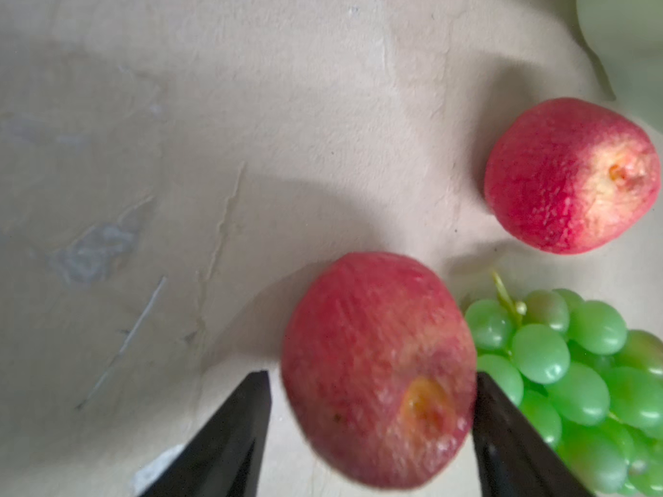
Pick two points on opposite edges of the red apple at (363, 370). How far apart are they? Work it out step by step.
Actual size ≈ 5.0 cm
Edges: (281, 370), (475, 370)
Apparent size = 475 − 281 = 194 px
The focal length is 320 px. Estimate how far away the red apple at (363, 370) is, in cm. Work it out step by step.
Distance from the camera = focal length × actual size / apparent size = 320 × 5.0 / 194 = 8.2 cm
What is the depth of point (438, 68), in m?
0.127
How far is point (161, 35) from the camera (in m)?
0.090
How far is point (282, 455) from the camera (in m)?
0.118
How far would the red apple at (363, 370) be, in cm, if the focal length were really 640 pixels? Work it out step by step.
Distance from the camera = focal length × actual size / apparent size = 640 × 5.0 / 194 = 16.5 cm
